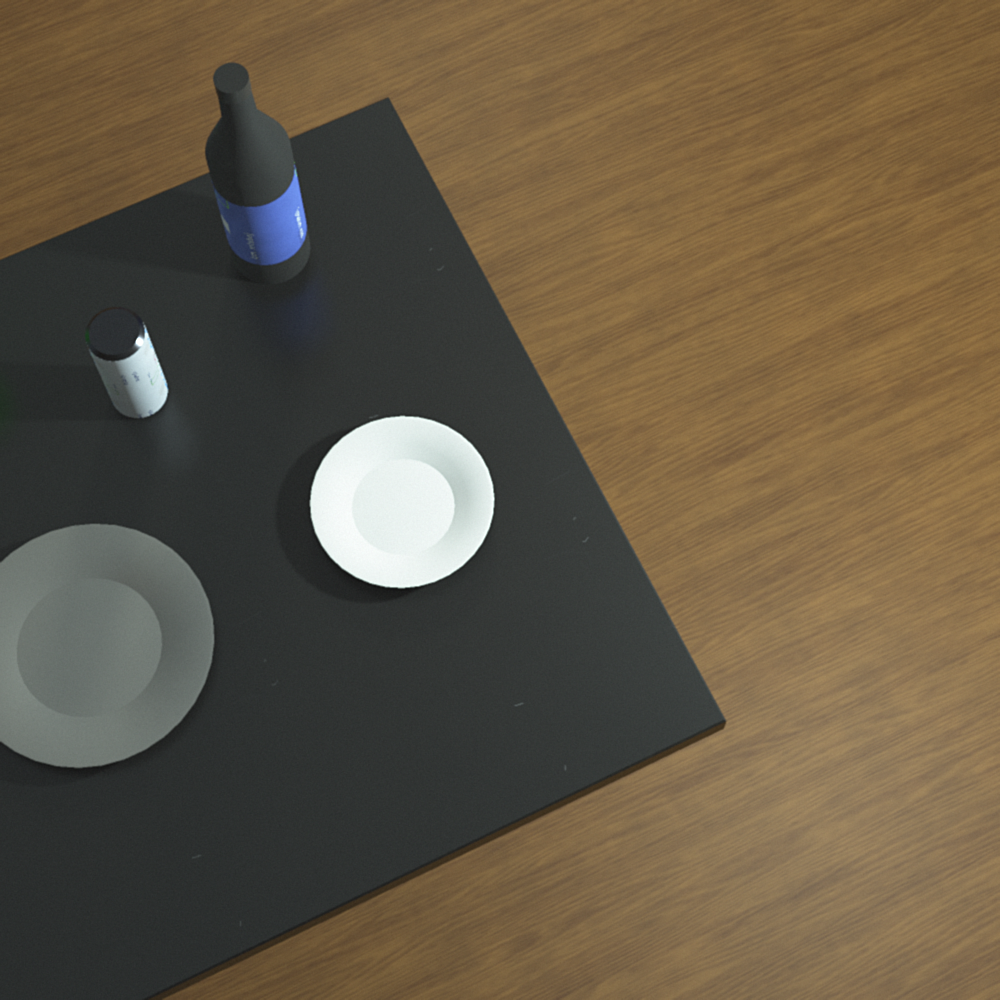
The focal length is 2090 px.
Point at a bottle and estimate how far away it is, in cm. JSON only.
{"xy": [255, 184], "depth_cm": 183.7}
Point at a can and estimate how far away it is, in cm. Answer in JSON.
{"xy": [126, 362], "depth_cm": 184.7}
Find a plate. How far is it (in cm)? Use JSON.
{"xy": [402, 502], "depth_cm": 192.3}
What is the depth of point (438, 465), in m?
1.934
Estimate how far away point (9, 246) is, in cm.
279.8
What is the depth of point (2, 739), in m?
1.833
